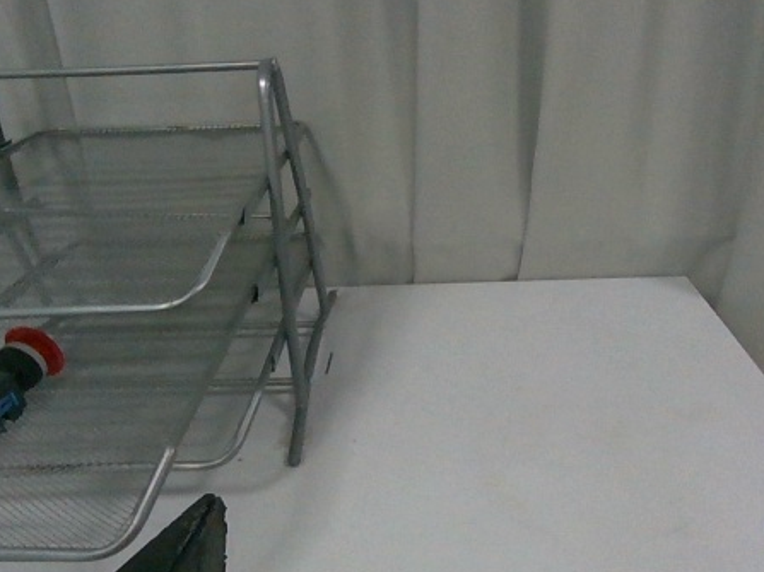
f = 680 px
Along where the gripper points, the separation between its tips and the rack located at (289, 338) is 38.0 centimeters.
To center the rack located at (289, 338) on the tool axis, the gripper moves 11.2 centimeters left and 18.9 centimeters down.
